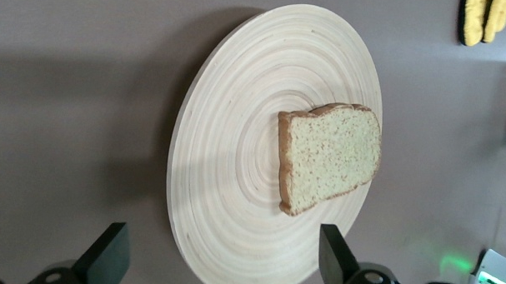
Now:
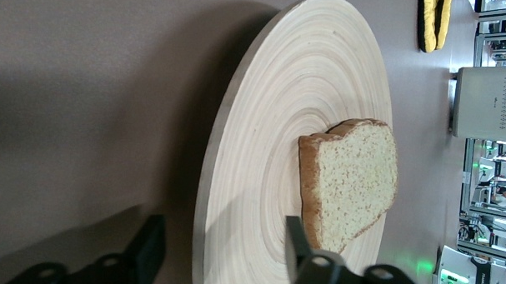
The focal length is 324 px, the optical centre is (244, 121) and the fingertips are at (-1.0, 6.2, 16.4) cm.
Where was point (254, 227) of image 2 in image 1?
[229, 172]
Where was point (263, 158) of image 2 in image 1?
[239, 123]
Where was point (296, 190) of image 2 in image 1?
[274, 152]
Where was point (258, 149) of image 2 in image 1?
[233, 116]
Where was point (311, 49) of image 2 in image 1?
[288, 44]
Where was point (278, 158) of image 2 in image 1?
[256, 125]
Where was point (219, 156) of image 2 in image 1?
[187, 115]
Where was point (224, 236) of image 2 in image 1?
[196, 174]
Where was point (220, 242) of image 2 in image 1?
[192, 179]
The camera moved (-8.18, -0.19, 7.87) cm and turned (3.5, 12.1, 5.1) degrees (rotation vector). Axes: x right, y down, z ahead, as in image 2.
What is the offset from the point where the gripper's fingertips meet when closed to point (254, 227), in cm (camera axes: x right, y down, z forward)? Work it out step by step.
In image 1: (229, 172)
Lens distortion: small
With the camera's turn undone = (229, 172) rotated by (-3.5, -12.1, -5.1) degrees = (164, 199)
Disparity in x = 164 - 254 = -90 px
Pixels from centre = 164 - 244 = -80 px
Depth = (focal length × move right - pixels from centre × move ahead) / disparity = (324 × (-8.18) - (-80) × 7.87) / (-90) = (-2650.32 - (-629.6)) / (-90) = -2020.72 / (-90) = 22.5 cm
Right of the camera = (x - centre x) × depth / focal length = (254 - 244) × 22.5 / 324 = 0.7 cm
Down from the camera = (y - centre y) × depth / focal length = (227 - 121) × 22.5 / 324 = 7.4 cm
From the fingertips = (right, down, depth) - fingertips = (0.7, 7.4, 22.5) - (-1.0, 6.2, 16.4) = (1.7, 1.2, 6.1) cm
If I closed now, would that point be between the fingertips? no
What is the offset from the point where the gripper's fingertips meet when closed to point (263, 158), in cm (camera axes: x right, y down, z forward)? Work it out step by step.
In image 1: (239, 123)
Lens distortion: small
With the camera's turn undone = (239, 123) rotated by (-3.5, -12.1, -5.1) degrees = (170, 147)
Disparity in x = 170 - 263 = -93 px
Pixels from centre = 170 - 244 = -74 px
Depth = (focal length × move right - pixels from centre × move ahead) / disparity = (324 × (-8.18) - (-74) × 7.87) / (-93) = (-2650.32 - (-582.38)) / (-93) = -2067.94 / (-93) = 22.2 cm
Right of the camera = (x - centre x) × depth / focal length = (263 - 244) × 22.2 / 324 = 1.3 cm
Down from the camera = (y - centre y) × depth / focal length = (158 - 121) × 22.2 / 324 = 2.5 cm
From the fingertips = (right, down, depth) - fingertips = (1.3, 2.5, 22.2) - (-1.0, 6.2, 16.4) = (2.3, -3.7, 5.8) cm
If I closed now, would that point be between the fingertips? no
